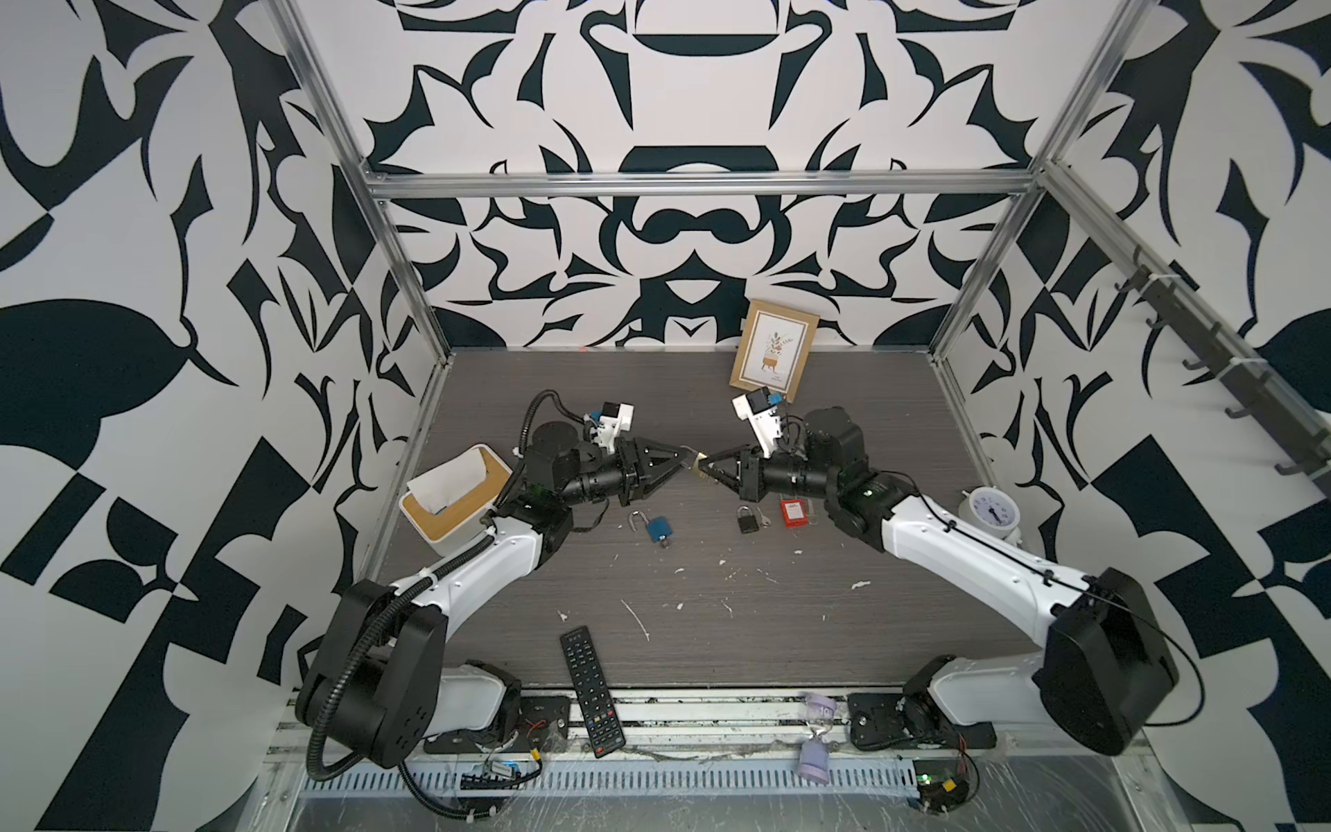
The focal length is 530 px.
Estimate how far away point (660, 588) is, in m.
0.892
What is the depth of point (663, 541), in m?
0.931
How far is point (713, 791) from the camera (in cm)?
70.7
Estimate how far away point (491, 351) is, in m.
1.269
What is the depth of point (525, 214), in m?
1.022
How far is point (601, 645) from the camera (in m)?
0.825
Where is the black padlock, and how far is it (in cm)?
(747, 521), 96.3 cm
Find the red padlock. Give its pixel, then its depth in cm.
(794, 512), 96.1 cm
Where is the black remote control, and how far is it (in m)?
(605, 729), 0.736 m
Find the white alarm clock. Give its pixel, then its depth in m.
(990, 509), 0.948 m
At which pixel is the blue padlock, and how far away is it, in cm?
(659, 529), 95.2 cm
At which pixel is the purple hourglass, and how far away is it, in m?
(814, 757), 0.713 m
